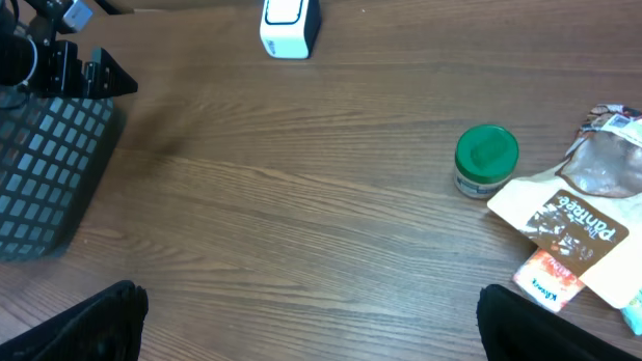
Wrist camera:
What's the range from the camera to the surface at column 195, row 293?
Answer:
0.522 metres
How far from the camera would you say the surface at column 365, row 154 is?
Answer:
0.516 metres
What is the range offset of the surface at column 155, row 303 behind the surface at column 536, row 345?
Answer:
0.466 metres
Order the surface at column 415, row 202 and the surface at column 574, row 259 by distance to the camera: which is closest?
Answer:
The surface at column 574, row 259
